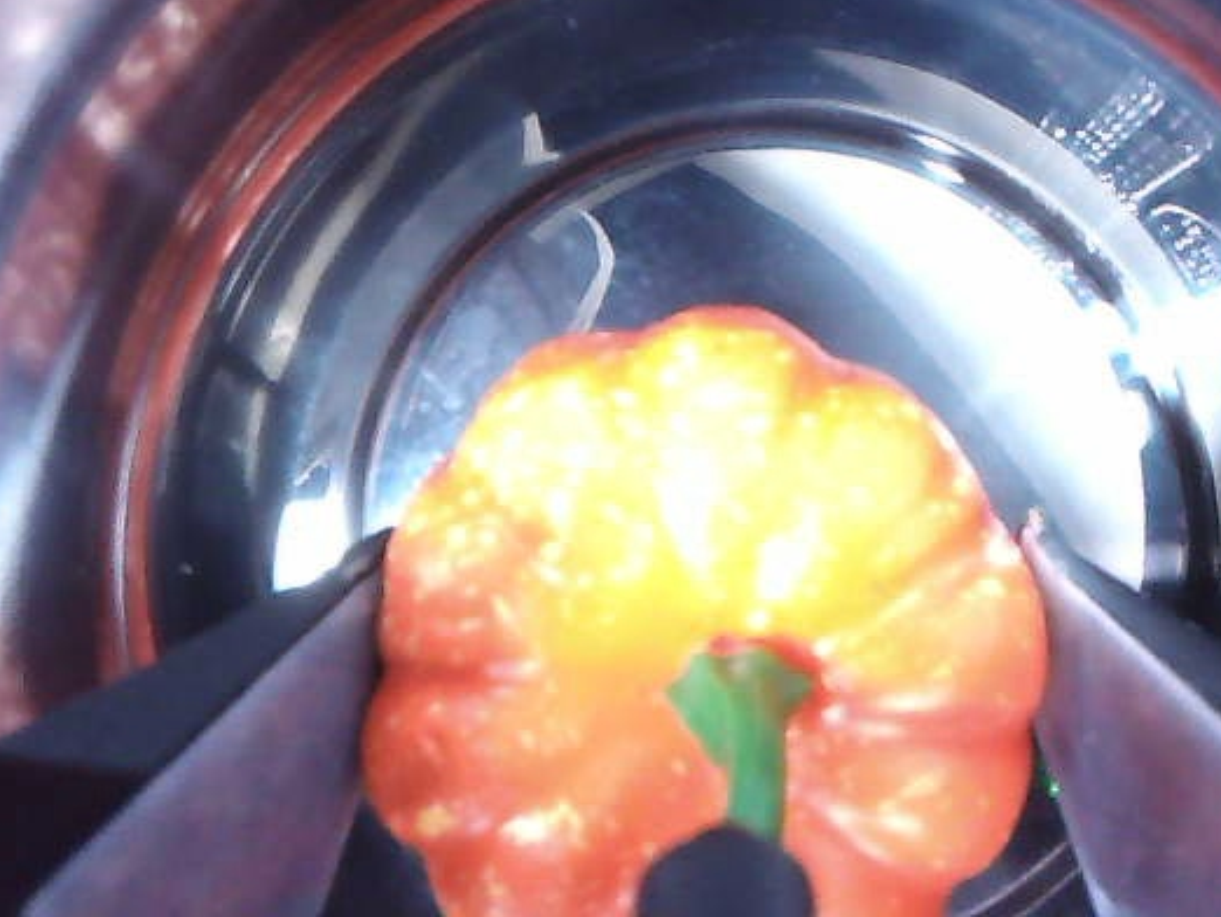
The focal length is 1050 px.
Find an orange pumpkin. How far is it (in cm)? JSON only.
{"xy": [702, 593], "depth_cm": 10.7}
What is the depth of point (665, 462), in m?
0.110
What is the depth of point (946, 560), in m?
0.112
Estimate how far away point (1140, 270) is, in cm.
17.8
